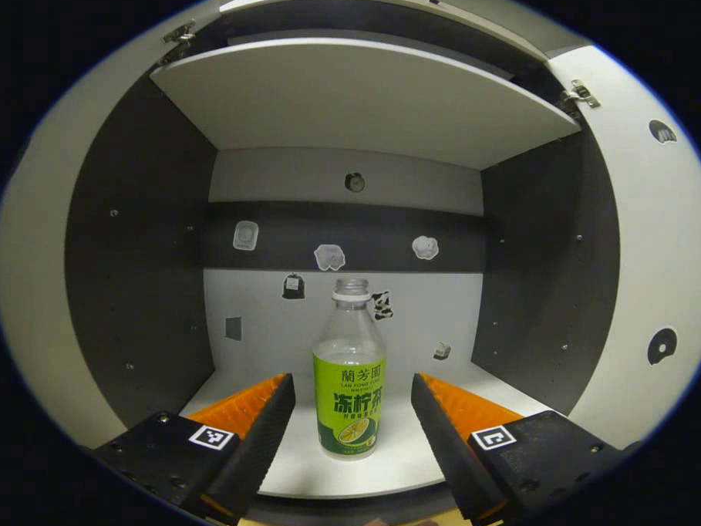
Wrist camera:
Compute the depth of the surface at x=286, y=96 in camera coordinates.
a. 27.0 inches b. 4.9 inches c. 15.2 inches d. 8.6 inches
d
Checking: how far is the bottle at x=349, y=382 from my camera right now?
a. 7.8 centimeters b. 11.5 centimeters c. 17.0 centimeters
c
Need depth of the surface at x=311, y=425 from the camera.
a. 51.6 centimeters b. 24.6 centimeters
b
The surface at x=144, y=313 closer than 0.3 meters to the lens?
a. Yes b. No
a
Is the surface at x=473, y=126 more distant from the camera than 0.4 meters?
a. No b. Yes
a
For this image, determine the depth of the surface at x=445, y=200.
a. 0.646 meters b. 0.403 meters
b
